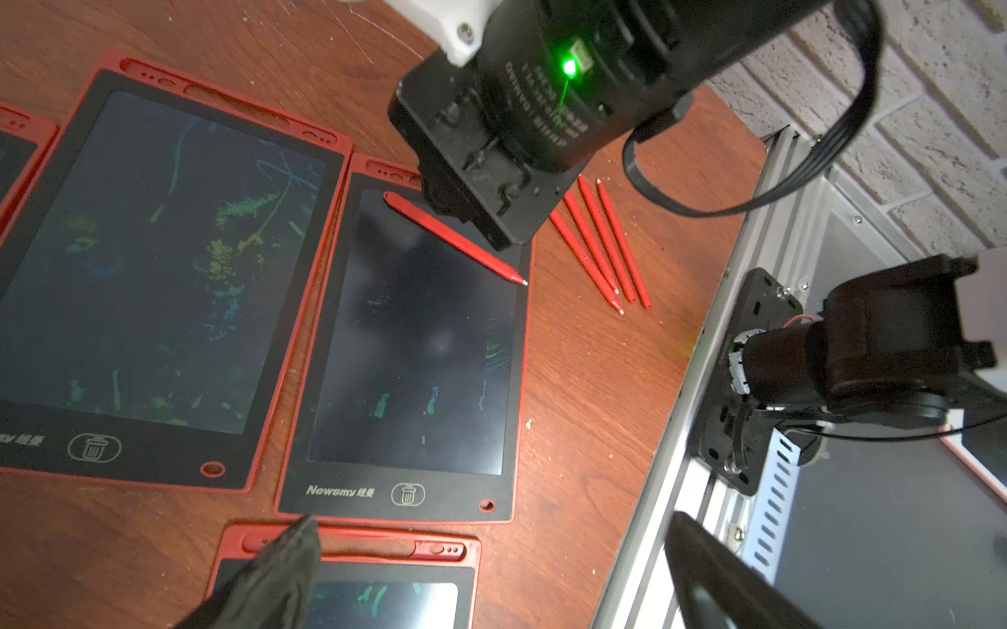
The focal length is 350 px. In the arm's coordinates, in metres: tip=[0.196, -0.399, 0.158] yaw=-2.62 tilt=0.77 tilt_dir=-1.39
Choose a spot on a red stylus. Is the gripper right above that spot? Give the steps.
Red stylus: at (393, 199)
Where the gripper would land: (428, 463)
Error right in the image ≈ -0.033 m
Error up in the image ≈ 0.165 m
Image right, in the arm's axes = (cos(yaw), sin(yaw)) = (cos(-2.62), sin(-2.62)) = (-0.867, -0.498)
Image up, in the arm's axes = (-sin(yaw), cos(yaw)) = (0.498, -0.867)
Move = error right · image right + error up · image up = -0.033 · (-0.867, -0.498) + 0.165 · (0.498, -0.867) = (0.111, -0.127) m
Target = tip + move = (0.196, -0.399) + (0.111, -0.127) = (0.307, -0.526) m
Distance to move = √(0.111² + (-0.127)²) = 0.169 m
Lined up (within 0.02 m)? 0.169 ≥ 0.02, so no
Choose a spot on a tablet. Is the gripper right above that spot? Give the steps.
Tablet: at (162, 237)
Where the gripper would land: (428, 463)
Error right in the image ≈ -0.157 m
Error up in the image ≈ 0.122 m
Image right, in the arm's axes = (cos(yaw), sin(yaw)) = (cos(-2.62), sin(-2.62)) = (-0.867, -0.498)
Image up, in the arm's axes = (-sin(yaw), cos(yaw)) = (0.498, -0.867)
Move = error right · image right + error up · image up = -0.157 · (-0.867, -0.498) + 0.122 · (0.498, -0.867) = (0.197, -0.028) m
Target = tip + move = (0.196, -0.399) + (0.197, -0.028) = (0.393, -0.427) m
Distance to move = √(0.197² + (-0.028)²) = 0.199 m
Lined up (within 0.02 m)? 0.199 ≥ 0.02, so no
